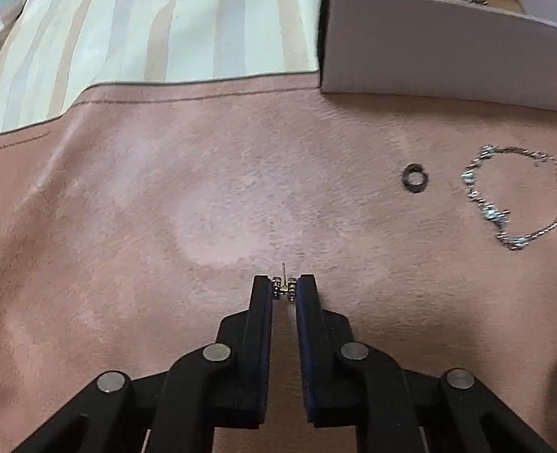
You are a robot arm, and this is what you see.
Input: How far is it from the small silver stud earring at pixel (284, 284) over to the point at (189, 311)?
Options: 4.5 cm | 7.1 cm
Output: 4.5 cm
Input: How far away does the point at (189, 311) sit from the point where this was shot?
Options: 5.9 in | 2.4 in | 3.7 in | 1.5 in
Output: 5.9 in
